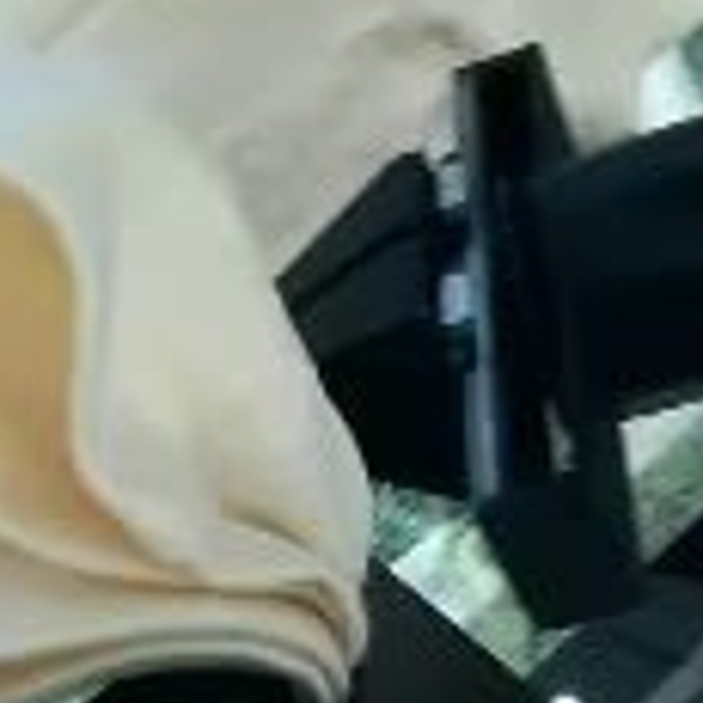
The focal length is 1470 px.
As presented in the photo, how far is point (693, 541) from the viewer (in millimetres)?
504

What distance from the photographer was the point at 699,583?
1.649 ft

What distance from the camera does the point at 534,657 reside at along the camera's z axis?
470 millimetres

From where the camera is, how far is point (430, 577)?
45.8cm
